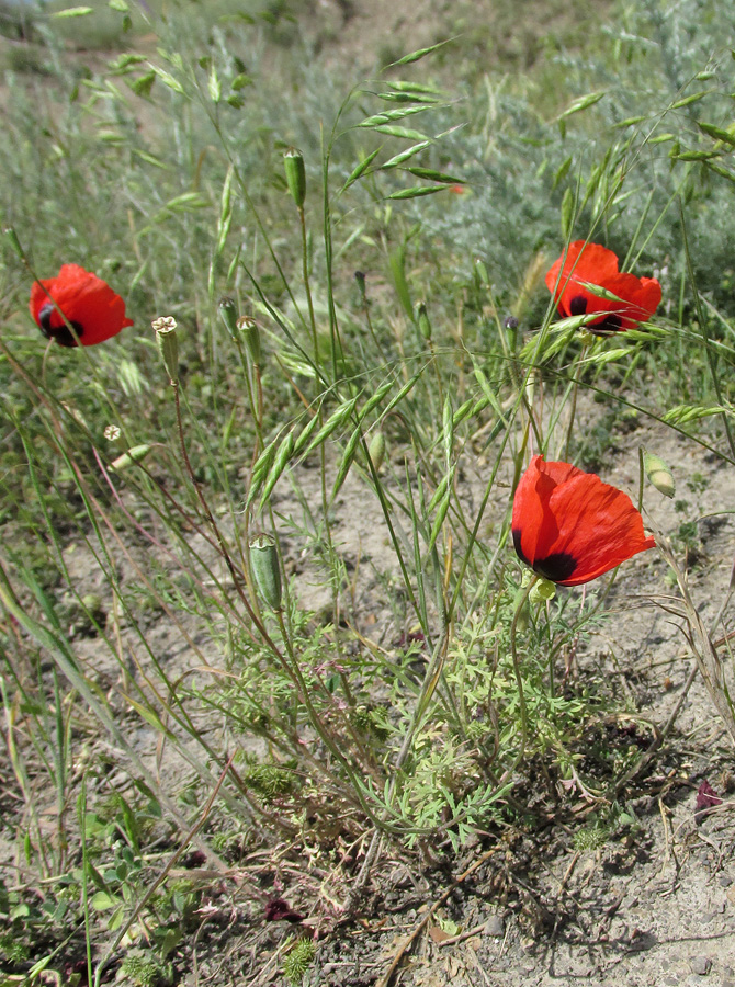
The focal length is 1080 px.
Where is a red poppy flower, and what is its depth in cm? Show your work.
Pixel: (573, 523)
Edges: (516, 495), (636, 554)
Size in pixels = √((636 - 516)² + (554 - 495)²) = 134 px
True size ≈ 3.9 cm
Depth = focal length × true size / size in pixels = 1080 × 3.9 / 134 = 31.4 cm
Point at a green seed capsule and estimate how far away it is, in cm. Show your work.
Pixel: (267, 569)
Edges: (260, 534), (275, 610)
Size in pixels = √((275 - 260)² + (610 - 534)²) = 77 px
True size ≈ 2.2 cm
Depth = focal length × true size / size in pixels = 1080 × 2.2 / 77 = 30.9 cm
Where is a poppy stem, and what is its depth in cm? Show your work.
Pixel: (518, 682)
Edges: (511, 776), (531, 577)
Size in pixels = √((531 - 511)² + (776 - 577)²) = 200 px
True size ≈ 6.2 cm
Depth = focal length × true size / size in pixels = 1080 × 6.2 / 200 = 33.5 cm
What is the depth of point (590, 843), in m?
0.39
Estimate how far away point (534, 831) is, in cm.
40.4
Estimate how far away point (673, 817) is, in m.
0.40
